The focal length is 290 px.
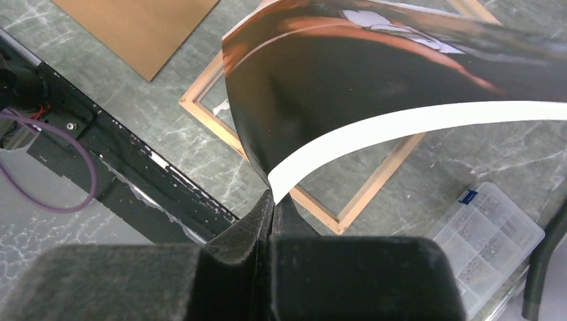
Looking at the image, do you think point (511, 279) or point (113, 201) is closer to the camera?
point (113, 201)

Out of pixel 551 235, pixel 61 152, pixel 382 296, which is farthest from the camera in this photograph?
pixel 551 235

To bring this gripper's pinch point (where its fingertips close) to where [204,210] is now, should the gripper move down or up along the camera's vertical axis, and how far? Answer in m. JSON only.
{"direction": "down", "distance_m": 0.067}

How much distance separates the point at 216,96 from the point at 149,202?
0.667ft

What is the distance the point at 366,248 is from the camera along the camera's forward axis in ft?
0.11

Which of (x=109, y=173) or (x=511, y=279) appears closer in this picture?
(x=109, y=173)

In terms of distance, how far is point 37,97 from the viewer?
0.43 meters

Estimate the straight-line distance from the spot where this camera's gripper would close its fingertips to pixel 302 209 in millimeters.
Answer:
345

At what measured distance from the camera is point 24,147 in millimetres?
454

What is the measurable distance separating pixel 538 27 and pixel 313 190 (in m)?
0.48

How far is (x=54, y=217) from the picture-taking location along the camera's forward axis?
463 millimetres

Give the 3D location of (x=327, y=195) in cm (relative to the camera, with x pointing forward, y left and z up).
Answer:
(49.1, -6.6, -6.1)

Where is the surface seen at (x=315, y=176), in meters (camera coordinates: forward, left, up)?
(0.488, -0.044, -0.030)

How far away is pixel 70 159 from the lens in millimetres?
459

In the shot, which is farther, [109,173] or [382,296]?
[109,173]

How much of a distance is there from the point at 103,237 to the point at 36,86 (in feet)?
0.82

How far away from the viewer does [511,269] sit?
0.47 m

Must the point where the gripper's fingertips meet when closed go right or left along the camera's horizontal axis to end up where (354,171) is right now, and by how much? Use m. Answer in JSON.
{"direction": "right", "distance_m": 0.117}

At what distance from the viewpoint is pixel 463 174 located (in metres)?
0.50

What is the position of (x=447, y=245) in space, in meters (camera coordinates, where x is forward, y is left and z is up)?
(0.468, -0.258, -0.141)

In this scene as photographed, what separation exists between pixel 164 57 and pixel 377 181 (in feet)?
1.32

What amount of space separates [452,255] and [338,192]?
0.21 metres

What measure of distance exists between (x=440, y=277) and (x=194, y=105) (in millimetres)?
465

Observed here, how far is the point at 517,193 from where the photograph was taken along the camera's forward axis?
511 millimetres

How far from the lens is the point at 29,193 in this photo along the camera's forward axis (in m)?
0.46

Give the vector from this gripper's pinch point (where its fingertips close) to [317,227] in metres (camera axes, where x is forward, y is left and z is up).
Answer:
(0.341, -0.054, -0.097)

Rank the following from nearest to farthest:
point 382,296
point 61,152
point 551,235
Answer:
point 382,296, point 61,152, point 551,235
